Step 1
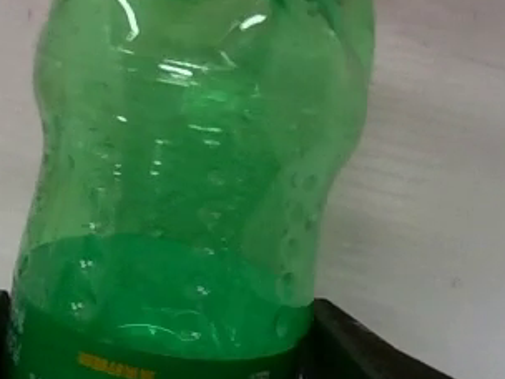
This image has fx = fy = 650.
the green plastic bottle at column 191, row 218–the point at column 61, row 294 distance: 2.6 cm
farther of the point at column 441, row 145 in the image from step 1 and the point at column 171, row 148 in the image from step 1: The point at column 441, row 145 in the image from step 1
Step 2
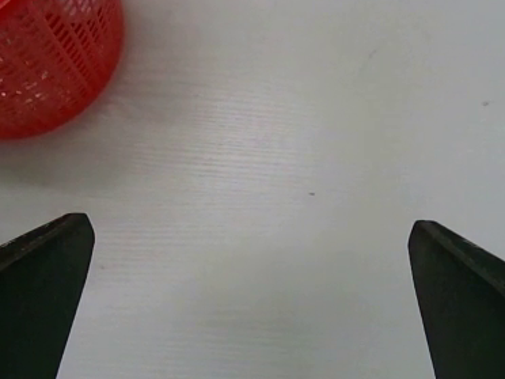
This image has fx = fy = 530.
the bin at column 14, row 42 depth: 24.9 cm
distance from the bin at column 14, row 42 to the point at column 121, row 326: 22.2 cm
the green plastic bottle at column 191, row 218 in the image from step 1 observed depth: 10.8 cm
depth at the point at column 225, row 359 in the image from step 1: 11.0 cm
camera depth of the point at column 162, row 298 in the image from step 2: 39.7 cm
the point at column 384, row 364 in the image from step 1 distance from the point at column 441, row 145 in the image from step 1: 7.6 cm
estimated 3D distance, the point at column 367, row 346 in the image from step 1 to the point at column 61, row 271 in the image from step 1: 5.4 cm
